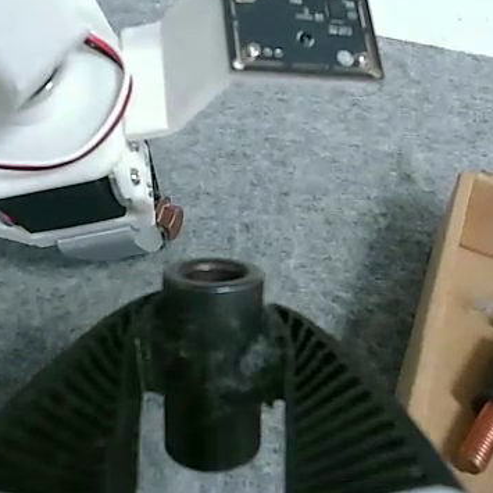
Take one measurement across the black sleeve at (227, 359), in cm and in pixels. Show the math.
True size ~ 2.4 cm
Edge pixels: (151, 378), (283, 347)
Size in the image = sqrt((283 - 151)**2 + (378 - 347)**2) = 136 px
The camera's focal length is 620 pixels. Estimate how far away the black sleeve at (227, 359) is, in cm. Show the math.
Distance from the camera = focal length * true size / size in the image = 620 * 2.4 / 136 = 10.9 cm
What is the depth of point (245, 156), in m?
0.314
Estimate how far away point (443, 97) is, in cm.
38.9
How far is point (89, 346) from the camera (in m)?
0.106
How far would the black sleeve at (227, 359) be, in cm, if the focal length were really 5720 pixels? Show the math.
Distance from the camera = focal length * true size / size in the image = 5720 * 2.4 / 136 = 100.9 cm
